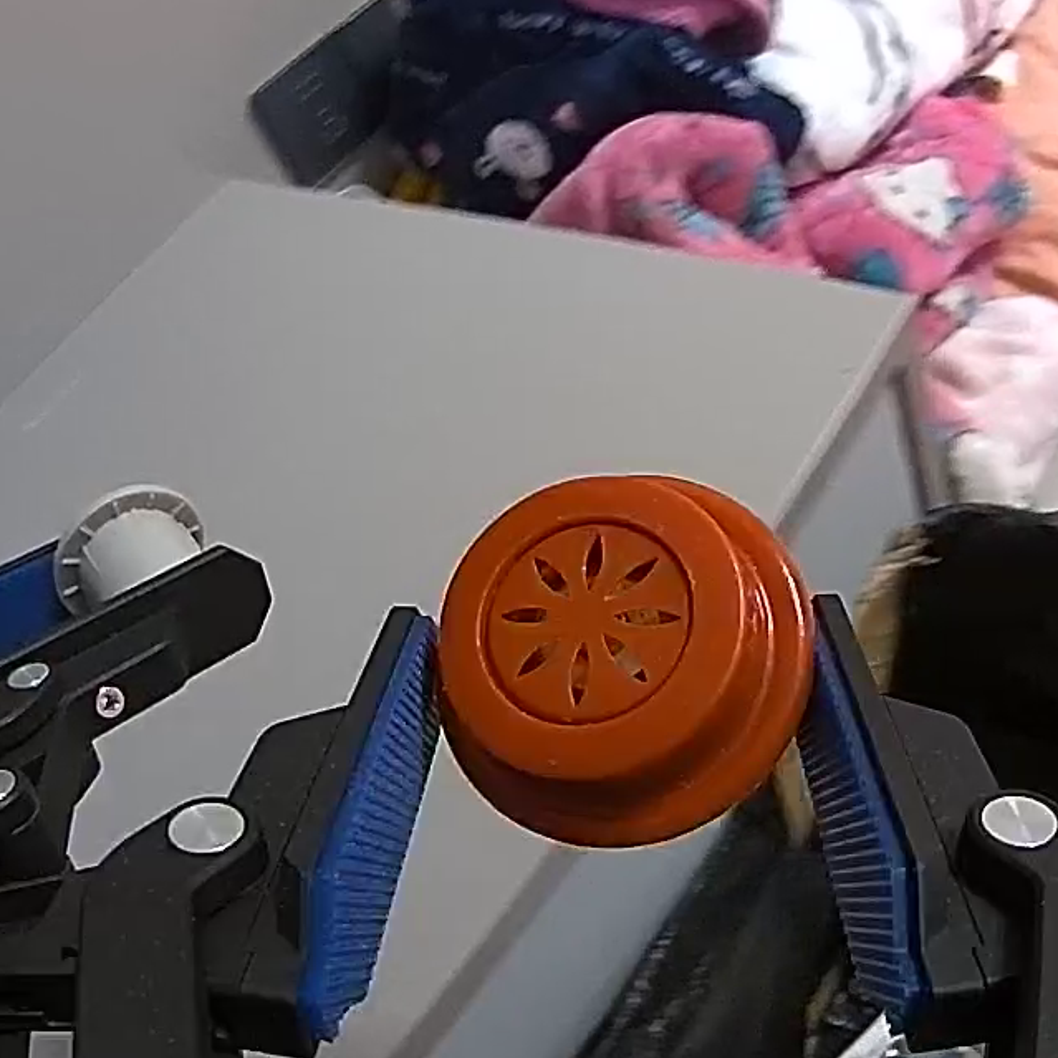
Find the distance between the orange cap seen at (628, 628) and the camera. Use cm. Number only. 10.4
How wide should I open the fingers to get around the orange cap seen at (628, 628)? Use cm. Number only. 4.0
